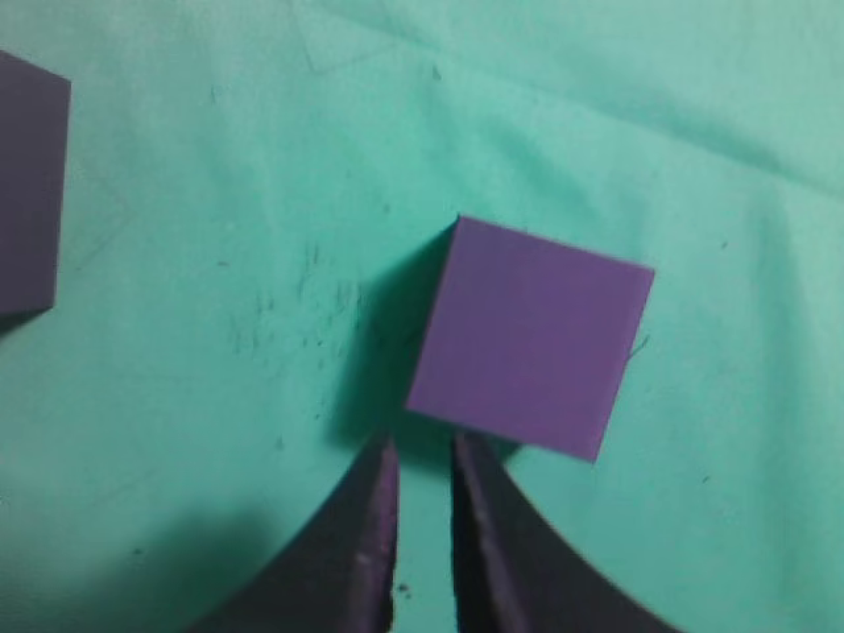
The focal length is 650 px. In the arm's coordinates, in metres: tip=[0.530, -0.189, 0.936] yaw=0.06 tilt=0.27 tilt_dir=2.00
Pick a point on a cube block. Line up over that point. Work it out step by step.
Cube block: pixel (530, 338)
Where the gripper would land: (435, 349)
Offset right in the picture ≈ 0.026 m
Offset up in the picture ≈ 0.003 m
Picture right, in the arm's axes = (cos(yaw), sin(yaw)) = (cos(0.06), sin(0.06)) = (0.998, 0.060)
Picture up, in the arm's axes = (-sin(yaw), cos(yaw)) = (-0.060, 0.998)
Move = offset right × picture right + offset up × picture up = 0.026 × (0.998, 0.060) + 0.003 × (-0.060, 0.998) = (0.026, 0.005) m
Target = tip + move = (0.530, -0.189) + (0.026, 0.005) = (0.556, -0.184) m
Distance to move = √(0.026² + 0.005²) = 0.026 m
Lined up to begin with (within 0.02 m)? 0.026 ≥ 0.02, so no
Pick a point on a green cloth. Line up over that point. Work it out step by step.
Green cloth: pixel (265, 158)
Where the gripper would land: (435, 349)
Offset right in the picture ≈ -0.062 m
Offset up in the picture ≈ 0.053 m
Picture right, in the arm's axes = (cos(yaw), sin(yaw)) = (cos(0.06), sin(0.06)) = (0.998, 0.060)
Picture up, in the arm's axes = (-sin(yaw), cos(yaw)) = (-0.060, 0.998)
Move = offset right × picture right + offset up × picture up = -0.062 × (0.998, 0.060) + 0.053 × (-0.060, 0.998) = (-0.065, 0.049) m
Target = tip + move = (0.530, -0.189) + (-0.065, 0.049) = (0.465, -0.140) m
Distance to move = √((-0.065)² + 0.049²) = 0.081 m
Lined up to begin with (within 0.02 m)? 0.081 ≥ 0.02, so no
